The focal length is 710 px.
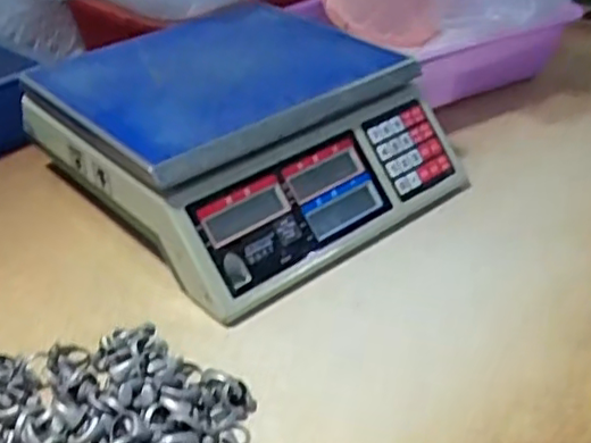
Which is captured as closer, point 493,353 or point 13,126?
point 493,353

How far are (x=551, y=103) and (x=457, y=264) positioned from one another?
330mm

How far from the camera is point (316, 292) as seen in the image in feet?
1.77

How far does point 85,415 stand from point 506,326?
0.31 m

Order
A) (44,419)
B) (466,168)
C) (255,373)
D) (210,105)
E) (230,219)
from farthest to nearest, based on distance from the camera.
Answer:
(466,168) > (210,105) > (230,219) > (255,373) > (44,419)

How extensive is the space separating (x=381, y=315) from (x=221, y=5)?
42.6cm

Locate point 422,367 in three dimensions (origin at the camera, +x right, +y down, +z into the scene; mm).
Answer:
(88, 101, 492)

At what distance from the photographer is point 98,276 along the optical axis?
1.814 feet

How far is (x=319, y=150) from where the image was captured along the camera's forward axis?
0.58 metres

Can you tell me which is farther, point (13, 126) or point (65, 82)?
point (13, 126)

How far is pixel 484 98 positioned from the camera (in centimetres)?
80.7

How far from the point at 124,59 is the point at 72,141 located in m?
0.10

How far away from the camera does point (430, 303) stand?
0.55 m

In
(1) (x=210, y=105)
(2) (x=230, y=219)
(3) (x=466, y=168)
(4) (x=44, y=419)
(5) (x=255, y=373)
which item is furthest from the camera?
(3) (x=466, y=168)

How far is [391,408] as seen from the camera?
455 millimetres

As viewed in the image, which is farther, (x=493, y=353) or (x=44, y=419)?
(x=493, y=353)

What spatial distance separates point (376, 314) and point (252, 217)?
0.12m

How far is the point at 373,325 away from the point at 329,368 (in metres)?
0.06

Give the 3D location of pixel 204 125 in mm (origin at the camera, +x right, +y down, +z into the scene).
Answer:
(-70, -74, 542)

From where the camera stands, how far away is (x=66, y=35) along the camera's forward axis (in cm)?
92.2

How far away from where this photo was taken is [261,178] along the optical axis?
54.6 centimetres

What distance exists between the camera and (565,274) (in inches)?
22.70

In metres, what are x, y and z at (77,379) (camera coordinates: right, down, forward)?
(-0.136, 0.099, 0.434)
